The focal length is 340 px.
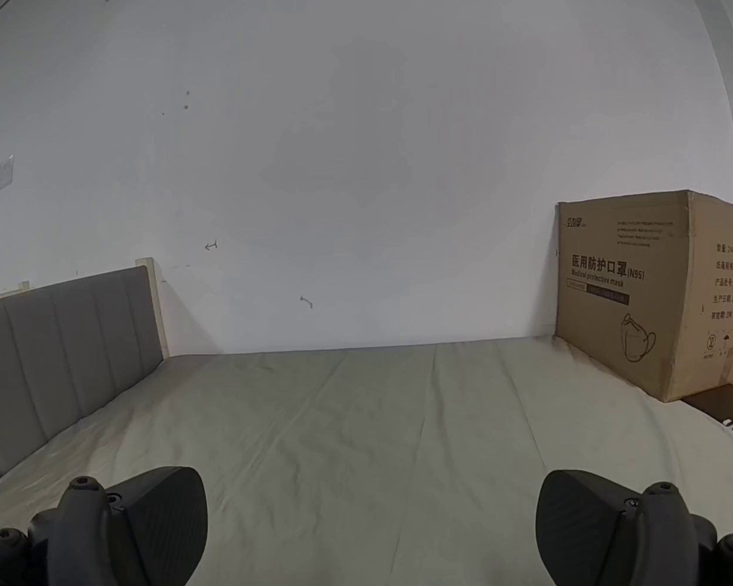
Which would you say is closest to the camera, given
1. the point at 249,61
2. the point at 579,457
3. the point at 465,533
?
the point at 465,533

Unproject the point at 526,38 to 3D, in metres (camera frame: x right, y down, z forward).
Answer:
(0.585, -0.965, 0.928)

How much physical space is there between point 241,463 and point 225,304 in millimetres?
732

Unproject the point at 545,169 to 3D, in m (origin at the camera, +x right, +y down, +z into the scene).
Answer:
(0.629, -0.447, 1.035)

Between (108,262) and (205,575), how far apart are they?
127.6cm

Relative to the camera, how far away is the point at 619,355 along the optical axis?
751 mm

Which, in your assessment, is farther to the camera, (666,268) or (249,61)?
(249,61)

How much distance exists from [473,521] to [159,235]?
1278mm

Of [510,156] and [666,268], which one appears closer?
[666,268]

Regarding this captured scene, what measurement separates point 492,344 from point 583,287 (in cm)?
36.3

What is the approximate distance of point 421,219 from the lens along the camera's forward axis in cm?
108.2

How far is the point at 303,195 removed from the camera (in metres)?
1.07

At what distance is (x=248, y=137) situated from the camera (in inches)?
40.85

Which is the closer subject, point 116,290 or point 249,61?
point 116,290

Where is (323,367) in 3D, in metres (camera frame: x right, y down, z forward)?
(-0.126, 0.217, 0.959)

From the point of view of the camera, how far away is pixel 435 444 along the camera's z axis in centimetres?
54.5

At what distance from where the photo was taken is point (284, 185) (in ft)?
3.50

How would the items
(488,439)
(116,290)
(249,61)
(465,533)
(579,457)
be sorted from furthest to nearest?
(249,61), (116,290), (488,439), (579,457), (465,533)

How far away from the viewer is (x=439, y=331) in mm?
1138

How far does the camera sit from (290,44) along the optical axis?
97.4cm

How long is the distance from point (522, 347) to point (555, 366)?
183 mm

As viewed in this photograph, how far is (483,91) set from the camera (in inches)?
38.95

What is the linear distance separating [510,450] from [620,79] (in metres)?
1.46
